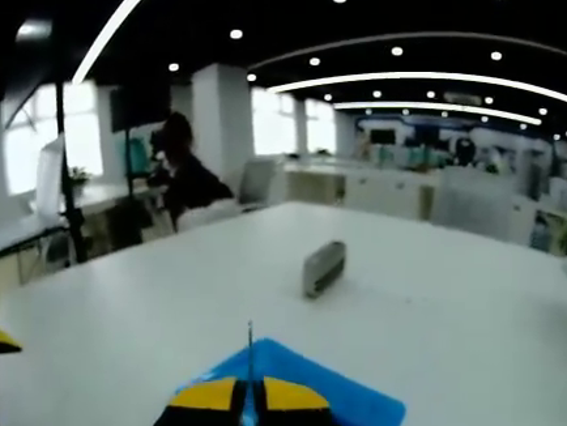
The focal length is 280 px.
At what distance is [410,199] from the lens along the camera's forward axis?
2248 millimetres

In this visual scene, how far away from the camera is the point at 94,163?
11.544 ft

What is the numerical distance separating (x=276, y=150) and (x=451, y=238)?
475.3cm

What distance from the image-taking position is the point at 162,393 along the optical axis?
237 millimetres

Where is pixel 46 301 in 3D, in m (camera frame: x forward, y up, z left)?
(0.392, -0.170, 0.482)

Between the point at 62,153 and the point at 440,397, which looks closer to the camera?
the point at 440,397

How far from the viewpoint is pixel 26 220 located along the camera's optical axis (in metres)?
0.698

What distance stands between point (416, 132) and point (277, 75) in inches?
104.09

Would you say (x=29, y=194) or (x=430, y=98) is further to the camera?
(x=430, y=98)

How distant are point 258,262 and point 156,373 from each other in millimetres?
359

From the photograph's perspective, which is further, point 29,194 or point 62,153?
point 29,194

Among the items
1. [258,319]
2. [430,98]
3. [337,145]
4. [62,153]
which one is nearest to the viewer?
[258,319]

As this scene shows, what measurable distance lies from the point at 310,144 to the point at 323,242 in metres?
5.091

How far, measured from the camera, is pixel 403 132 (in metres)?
4.539

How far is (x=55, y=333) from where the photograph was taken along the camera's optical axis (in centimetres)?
30.2

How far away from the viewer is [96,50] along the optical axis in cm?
231.1

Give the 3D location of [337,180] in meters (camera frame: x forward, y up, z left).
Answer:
(3.531, 0.417, -0.703)

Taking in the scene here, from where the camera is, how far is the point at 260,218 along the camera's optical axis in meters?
0.974

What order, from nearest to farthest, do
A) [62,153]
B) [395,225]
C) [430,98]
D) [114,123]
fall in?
[62,153], [395,225], [114,123], [430,98]

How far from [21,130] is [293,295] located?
4579 mm

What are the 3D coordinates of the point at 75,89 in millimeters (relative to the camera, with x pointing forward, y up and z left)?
(3085, 2054, 3093)

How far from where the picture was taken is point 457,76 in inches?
118.78

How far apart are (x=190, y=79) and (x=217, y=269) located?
4.393 m
